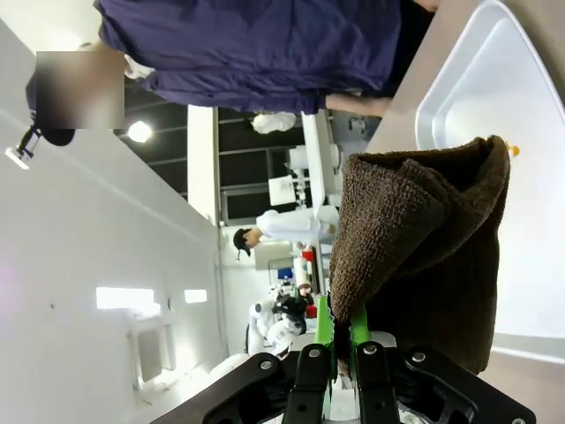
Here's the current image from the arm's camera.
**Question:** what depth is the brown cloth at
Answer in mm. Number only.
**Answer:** 107

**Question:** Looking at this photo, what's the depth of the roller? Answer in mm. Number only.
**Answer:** Not in this picture

